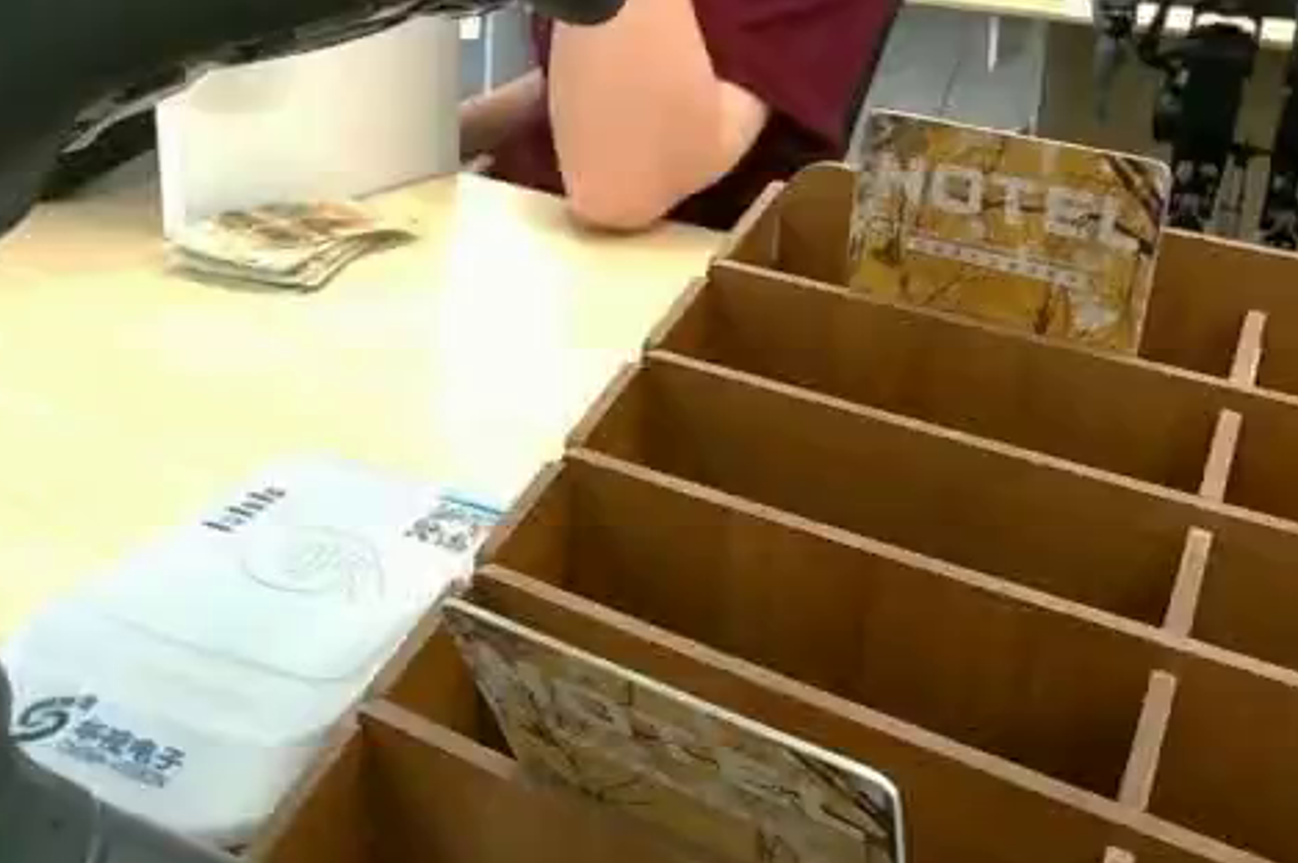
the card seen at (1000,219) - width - 3.8 centimetres
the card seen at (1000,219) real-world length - 5.9 centimetres
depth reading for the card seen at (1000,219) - 23.2 centimetres
